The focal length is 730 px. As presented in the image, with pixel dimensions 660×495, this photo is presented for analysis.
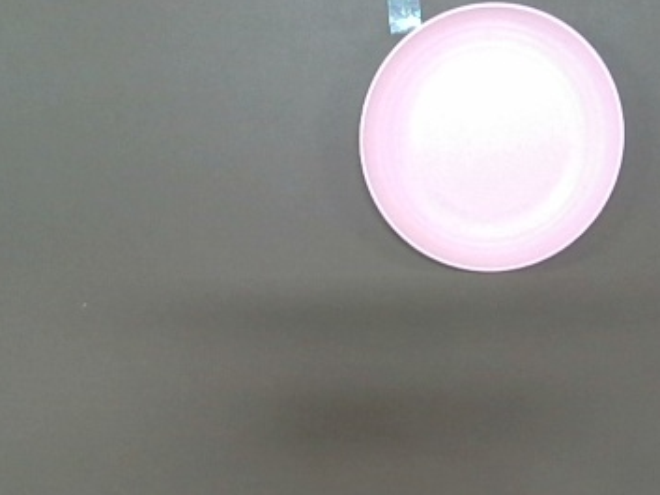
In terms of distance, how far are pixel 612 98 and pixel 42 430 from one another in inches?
21.27

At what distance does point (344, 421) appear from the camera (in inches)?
23.88

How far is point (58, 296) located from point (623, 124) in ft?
1.56

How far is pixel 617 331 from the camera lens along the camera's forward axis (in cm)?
57.1

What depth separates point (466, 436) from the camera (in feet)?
1.96

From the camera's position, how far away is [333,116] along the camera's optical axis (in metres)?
0.57

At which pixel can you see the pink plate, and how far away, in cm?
(492, 135), 55.5 cm

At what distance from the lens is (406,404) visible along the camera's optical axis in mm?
598

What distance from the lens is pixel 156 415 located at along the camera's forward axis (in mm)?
624

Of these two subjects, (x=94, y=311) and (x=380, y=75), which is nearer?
(x=380, y=75)

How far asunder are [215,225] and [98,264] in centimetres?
10.3

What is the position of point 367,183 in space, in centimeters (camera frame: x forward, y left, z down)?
(55.0, -2.9, -4.7)

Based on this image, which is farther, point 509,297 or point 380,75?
point 509,297

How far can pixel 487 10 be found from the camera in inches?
21.00

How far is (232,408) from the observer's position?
2.020 feet

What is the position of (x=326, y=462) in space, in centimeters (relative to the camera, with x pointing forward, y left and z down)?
(61.4, 0.3, 18.4)

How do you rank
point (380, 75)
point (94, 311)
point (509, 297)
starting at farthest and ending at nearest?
1. point (94, 311)
2. point (509, 297)
3. point (380, 75)

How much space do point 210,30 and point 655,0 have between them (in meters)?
0.34
